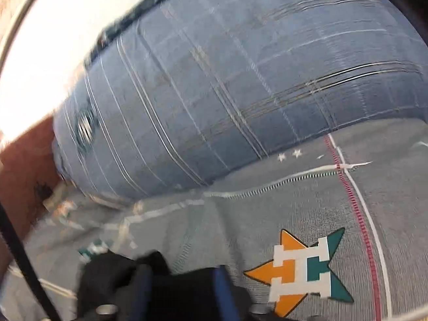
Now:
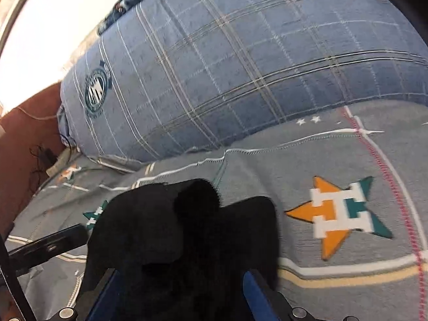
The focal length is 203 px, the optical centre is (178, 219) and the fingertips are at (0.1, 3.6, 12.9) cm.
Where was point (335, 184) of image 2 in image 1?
[301, 240]
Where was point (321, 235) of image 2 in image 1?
[276, 300]
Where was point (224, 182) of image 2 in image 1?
[197, 232]
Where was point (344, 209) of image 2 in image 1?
[305, 270]
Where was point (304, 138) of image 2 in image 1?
[281, 180]
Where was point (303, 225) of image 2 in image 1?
[260, 287]
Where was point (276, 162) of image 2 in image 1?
[247, 211]
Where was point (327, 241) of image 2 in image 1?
[280, 306]
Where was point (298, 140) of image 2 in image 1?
[275, 182]
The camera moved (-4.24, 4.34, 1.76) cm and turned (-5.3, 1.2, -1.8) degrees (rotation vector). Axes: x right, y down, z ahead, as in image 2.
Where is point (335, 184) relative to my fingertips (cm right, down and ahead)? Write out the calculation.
Same point in image 1: (301, 240)
Lens distortion: too large to triangulate
Estimated depth ≈ 15.8 cm
Right of the camera ≈ 15.9 cm
Down from the camera ≈ -3.5 cm
Offset = (right, down, depth) - fingertips = (15.9, -3.5, 15.8) - (0.1, 3.6, 12.9) = (15.8, -7.1, 2.9) cm
If I closed now, would that point be between the fingertips? no
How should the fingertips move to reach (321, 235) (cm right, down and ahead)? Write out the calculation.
Same point in image 1: (276, 300)
Lens distortion: too large to triangulate
Estimated depth ≈ 13.8 cm
Right of the camera ≈ 11.9 cm
Down from the camera ≈ 1.4 cm
Offset = (right, down, depth) - fingertips = (11.9, 1.4, 13.8) - (0.1, 3.6, 12.9) = (11.8, -2.2, 0.9) cm
If I closed now, would that point be between the fingertips? no
